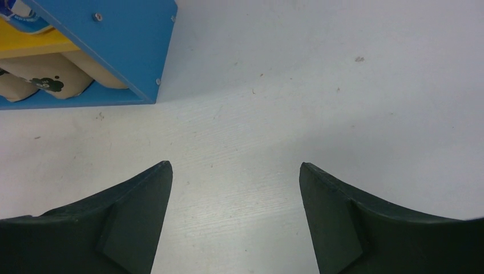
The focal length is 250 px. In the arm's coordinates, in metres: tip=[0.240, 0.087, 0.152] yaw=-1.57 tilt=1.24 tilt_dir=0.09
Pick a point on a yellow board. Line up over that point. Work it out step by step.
Yellow board: at (20, 44)
Spot straight below the gripper: (269, 197)
Error right in the image ≈ -0.257 m
Error up in the image ≈ 0.158 m
Image right, in the arm's axes = (cos(yaw), sin(yaw)) = (cos(-1.57), sin(-1.57)) = (0.001, -1.000)
Image up, in the arm's axes = (-sin(yaw), cos(yaw)) = (1.000, 0.001)
Move = error right · image right + error up · image up = -0.257 · (0.001, -1.000) + 0.158 · (1.000, 0.001) = (0.158, 0.257) m
New position = tip + move = (0.240, 0.087) + (0.158, 0.257) = (0.398, 0.344) m
Length of the move = √(0.158² + 0.257²) = 0.302 m
Lined up before moving (within 0.02 m)? 0.302 ≥ 0.02, so no
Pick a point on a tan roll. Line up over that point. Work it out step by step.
Tan roll: at (77, 56)
Spot straight below the gripper: (269, 197)
Error right in the image ≈ -0.238 m
Error up in the image ≈ 0.178 m
Image right, in the arm's axes = (cos(yaw), sin(yaw)) = (cos(-1.57), sin(-1.57)) = (0.001, -1.000)
Image up, in the arm's axes = (-sin(yaw), cos(yaw)) = (1.000, 0.001)
Move = error right · image right + error up · image up = -0.238 · (0.001, -1.000) + 0.178 · (1.000, 0.001) = (0.178, 0.238) m
New position = tip + move = (0.240, 0.087) + (0.178, 0.238) = (0.418, 0.325) m
Length of the move = √(0.178² + 0.238²) = 0.297 m
Lined up before moving (within 0.02 m)? 0.297 ≥ 0.02, so no
